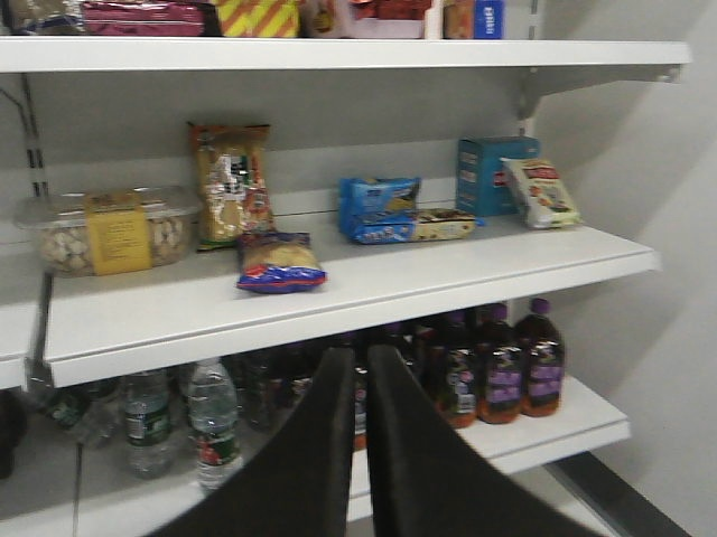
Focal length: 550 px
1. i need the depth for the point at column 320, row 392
0.095 m from the camera.
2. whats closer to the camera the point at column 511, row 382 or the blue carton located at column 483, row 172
The point at column 511, row 382 sits closer.
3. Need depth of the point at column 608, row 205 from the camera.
Its depth is about 1.087 m.
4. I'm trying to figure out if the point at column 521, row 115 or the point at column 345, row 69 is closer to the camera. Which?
That would be the point at column 345, row 69.
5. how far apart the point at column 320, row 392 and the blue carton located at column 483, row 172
The distance is about 1.025 m.
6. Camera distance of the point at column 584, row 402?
1.026 m or so.
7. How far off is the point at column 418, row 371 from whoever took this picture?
That's 0.927 m.
